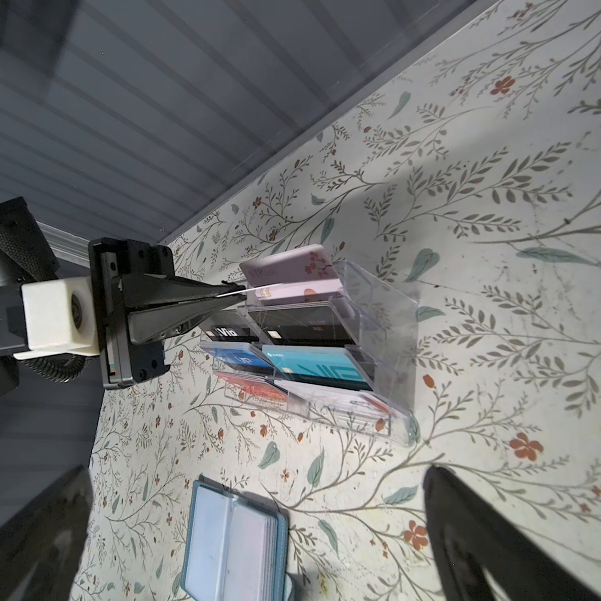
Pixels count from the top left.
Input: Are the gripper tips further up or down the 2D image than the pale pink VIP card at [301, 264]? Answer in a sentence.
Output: In the 2D image, the gripper tips appear further down.
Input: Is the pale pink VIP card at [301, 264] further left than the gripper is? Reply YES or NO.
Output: NO
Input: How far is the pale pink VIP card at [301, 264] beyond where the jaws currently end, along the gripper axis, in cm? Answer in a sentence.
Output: To be level with the pale pink VIP card at [301, 264], the gripper must still advance 15.3cm.
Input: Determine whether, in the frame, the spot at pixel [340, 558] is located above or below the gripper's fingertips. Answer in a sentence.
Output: In the frame, the spot at pixel [340, 558] is below the gripper's fingertips.
